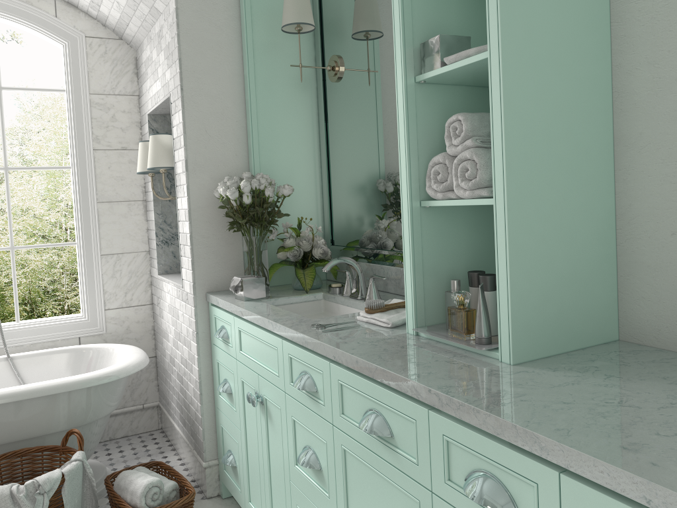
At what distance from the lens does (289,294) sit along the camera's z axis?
3.03 metres

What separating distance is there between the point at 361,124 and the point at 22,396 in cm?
217

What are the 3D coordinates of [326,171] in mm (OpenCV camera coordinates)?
(-67, -334, 3395)

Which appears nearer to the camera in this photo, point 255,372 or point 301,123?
point 255,372

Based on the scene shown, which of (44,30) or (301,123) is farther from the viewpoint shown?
(44,30)

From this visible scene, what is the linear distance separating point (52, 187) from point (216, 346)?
6544mm

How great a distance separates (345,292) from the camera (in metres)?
2.87

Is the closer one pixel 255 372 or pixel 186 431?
pixel 255 372

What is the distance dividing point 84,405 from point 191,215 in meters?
1.16

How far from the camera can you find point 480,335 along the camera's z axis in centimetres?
174

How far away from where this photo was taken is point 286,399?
2.29m

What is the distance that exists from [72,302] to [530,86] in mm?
8486

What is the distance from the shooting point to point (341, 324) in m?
2.22

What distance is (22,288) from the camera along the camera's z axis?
836 cm

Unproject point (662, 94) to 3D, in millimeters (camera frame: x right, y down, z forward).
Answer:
(895, -372, 1620)

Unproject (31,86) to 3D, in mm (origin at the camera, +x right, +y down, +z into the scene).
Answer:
(-4379, -2029, 8354)

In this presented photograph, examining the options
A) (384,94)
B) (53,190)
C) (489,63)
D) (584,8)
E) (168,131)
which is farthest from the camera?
(53,190)

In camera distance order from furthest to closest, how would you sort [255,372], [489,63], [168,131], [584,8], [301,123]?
1. [168,131]
2. [301,123]
3. [255,372]
4. [584,8]
5. [489,63]

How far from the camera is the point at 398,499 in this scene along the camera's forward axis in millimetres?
1621

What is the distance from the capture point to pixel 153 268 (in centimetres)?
415

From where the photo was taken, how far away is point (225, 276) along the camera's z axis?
3.26 m

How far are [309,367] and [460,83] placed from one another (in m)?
1.12

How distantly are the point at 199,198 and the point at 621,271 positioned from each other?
2160 millimetres
